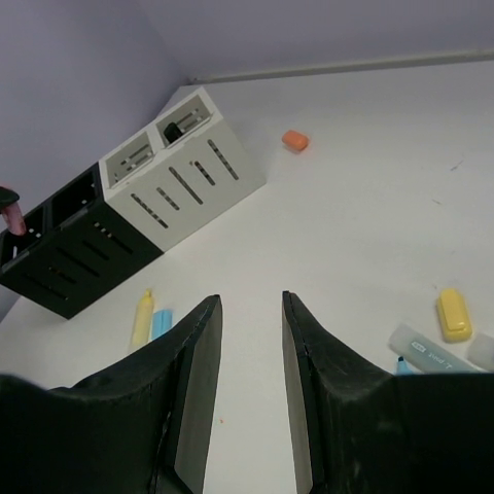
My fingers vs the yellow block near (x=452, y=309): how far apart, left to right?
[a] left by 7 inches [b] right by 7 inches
[b]

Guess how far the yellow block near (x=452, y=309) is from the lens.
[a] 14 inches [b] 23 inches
[a]

